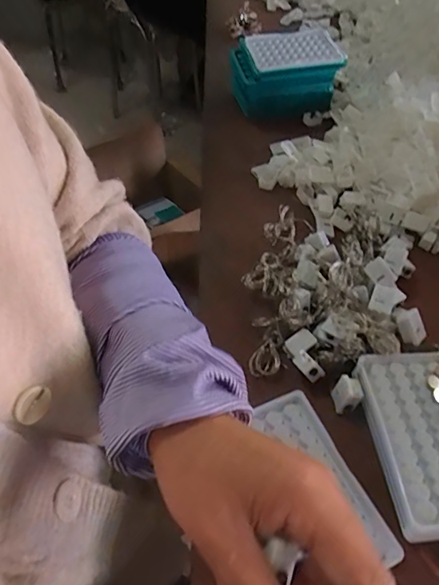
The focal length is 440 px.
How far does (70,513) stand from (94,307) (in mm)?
136

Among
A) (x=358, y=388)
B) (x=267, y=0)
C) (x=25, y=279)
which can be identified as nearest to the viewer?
(x=25, y=279)

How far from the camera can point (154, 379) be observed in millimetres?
242

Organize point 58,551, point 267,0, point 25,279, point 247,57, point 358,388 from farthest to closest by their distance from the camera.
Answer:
point 267,0, point 247,57, point 358,388, point 58,551, point 25,279

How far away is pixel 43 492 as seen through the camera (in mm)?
279

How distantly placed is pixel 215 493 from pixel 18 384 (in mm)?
124

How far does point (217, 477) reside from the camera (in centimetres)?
20.2

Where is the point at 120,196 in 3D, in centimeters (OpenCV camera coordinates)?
(-8.8, -8.6, 39.6)

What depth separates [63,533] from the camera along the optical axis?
0.28 m

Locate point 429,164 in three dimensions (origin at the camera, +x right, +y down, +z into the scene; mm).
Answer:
(238, -145, 504)

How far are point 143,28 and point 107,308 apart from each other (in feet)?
6.36

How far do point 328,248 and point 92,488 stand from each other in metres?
0.30

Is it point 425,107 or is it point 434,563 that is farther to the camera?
point 425,107

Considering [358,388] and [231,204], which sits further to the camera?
[231,204]

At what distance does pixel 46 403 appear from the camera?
25.7cm

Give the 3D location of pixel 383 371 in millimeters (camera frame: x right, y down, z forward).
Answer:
(131, 63, 355)

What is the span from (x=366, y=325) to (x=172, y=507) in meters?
0.23

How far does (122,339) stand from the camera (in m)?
0.27

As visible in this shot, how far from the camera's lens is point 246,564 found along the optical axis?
0.19 meters

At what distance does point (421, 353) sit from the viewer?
367 millimetres

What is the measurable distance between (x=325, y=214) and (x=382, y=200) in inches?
2.63

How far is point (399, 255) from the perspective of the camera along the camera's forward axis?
1.449 ft

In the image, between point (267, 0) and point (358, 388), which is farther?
point (267, 0)
